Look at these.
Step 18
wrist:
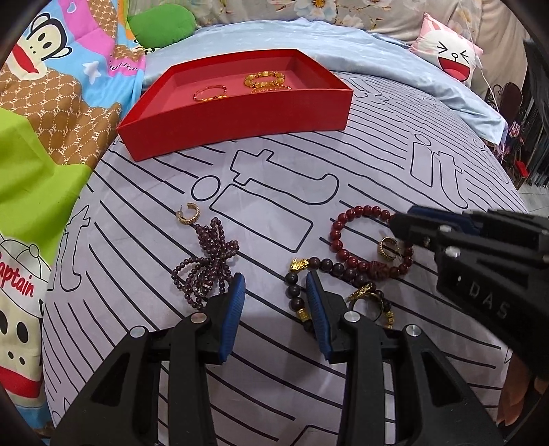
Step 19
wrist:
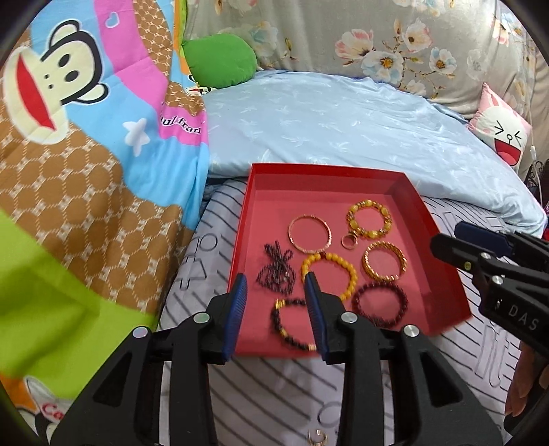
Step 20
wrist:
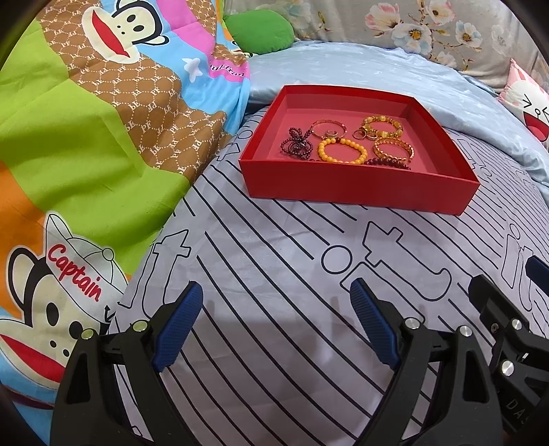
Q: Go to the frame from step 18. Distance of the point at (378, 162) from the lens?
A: It's 181 millimeters away.
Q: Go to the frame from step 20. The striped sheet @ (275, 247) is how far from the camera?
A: The depth is 180 millimeters.
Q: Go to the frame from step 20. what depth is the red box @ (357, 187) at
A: I'd estimate 176 millimeters.
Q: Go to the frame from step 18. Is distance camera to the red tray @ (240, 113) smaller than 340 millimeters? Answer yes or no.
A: yes
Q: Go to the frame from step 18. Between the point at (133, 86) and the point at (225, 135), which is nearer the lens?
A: The nearer one is the point at (225, 135).
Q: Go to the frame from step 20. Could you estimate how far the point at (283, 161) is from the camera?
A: About 171 millimeters.
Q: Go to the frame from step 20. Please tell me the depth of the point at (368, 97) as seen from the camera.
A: It's roughly 295 millimeters from the lens.
